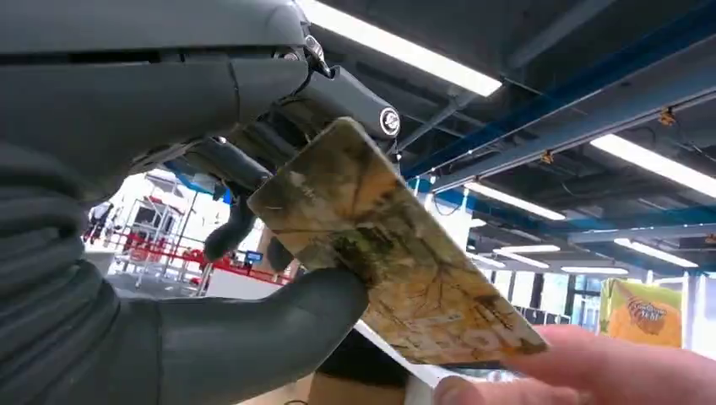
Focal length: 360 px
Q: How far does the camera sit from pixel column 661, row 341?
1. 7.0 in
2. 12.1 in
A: 2.
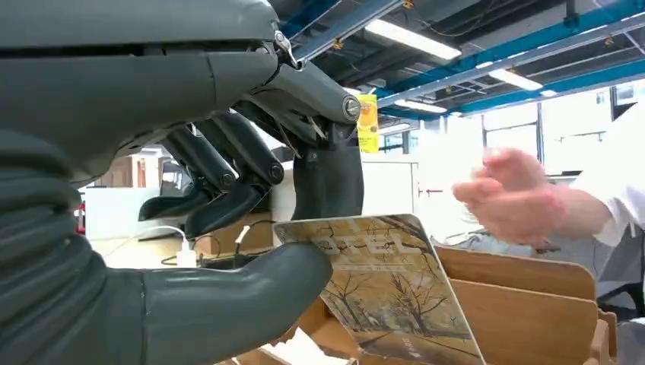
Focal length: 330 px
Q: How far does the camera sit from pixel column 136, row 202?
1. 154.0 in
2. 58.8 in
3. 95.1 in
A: 2.
